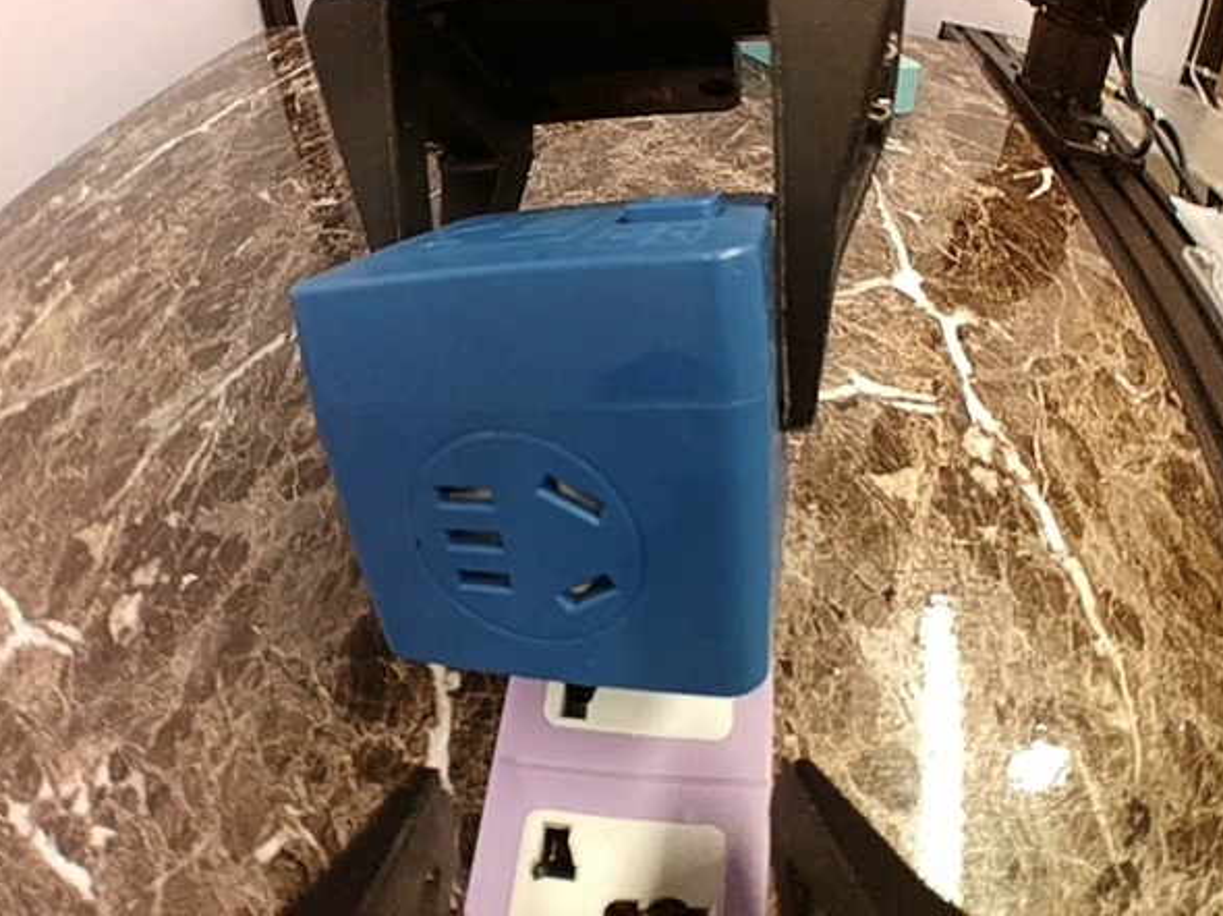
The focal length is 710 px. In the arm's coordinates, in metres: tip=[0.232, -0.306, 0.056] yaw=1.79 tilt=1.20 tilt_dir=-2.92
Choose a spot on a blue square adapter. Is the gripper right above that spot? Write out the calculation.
Blue square adapter: at (544, 386)
Where the gripper would land: (618, 823)
Gap right in the image ~ -0.007 m
Gap up in the image ~ 0.030 m
Image right, in the arm's axes = (cos(yaw), sin(yaw)) = (cos(1.79), sin(1.79)) = (-0.217, 0.976)
Image up, in the arm's axes = (-sin(yaw), cos(yaw)) = (-0.976, -0.217)
Move = gap right * image right + gap up * image up = -0.007 * (-0.217, 0.976) + 0.030 * (-0.976, -0.217) = (-0.028, -0.013) m
New position = tip + move = (0.232, -0.306) + (-0.028, -0.013) = (0.204, -0.319) m
Distance to move = sqrt((-0.028)**2 + (-0.013)**2) = 0.031 m
Lined up (within 0.02 m)? 0.031 >= 0.02, so no
